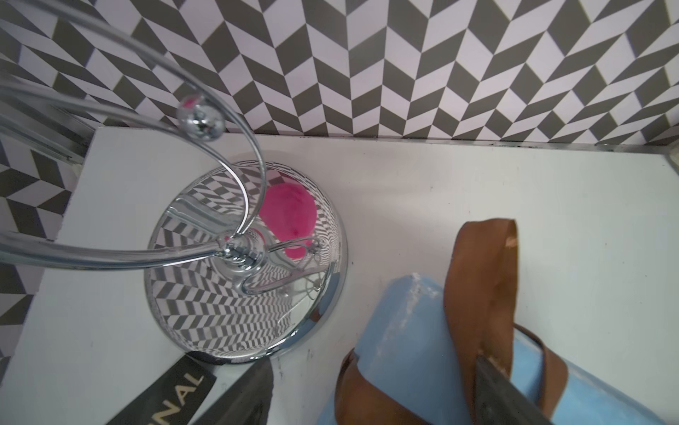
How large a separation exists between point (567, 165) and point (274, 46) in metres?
0.296

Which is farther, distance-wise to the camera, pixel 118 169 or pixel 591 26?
pixel 118 169

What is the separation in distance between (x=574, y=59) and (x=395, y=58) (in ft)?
0.461

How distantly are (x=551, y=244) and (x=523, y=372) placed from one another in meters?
0.165

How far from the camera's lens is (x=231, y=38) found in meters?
0.185

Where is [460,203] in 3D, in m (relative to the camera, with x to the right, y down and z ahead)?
(0.103, -0.016, 0.227)

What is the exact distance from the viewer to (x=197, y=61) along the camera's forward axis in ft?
0.658

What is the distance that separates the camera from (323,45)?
187 mm

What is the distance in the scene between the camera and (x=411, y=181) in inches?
9.23

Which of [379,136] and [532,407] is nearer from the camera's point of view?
[532,407]

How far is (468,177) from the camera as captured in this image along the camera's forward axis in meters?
0.238

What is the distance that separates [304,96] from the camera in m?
0.229

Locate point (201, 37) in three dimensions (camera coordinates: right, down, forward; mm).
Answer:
(-117, -134, 184)

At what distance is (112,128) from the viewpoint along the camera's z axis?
0.815 feet

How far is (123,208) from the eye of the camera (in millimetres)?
220

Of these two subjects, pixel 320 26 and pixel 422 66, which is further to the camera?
pixel 422 66

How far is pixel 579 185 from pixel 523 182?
5.4cm

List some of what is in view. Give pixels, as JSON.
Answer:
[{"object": "light blue box", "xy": [404, 332]}, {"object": "brown bow", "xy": [477, 276]}]
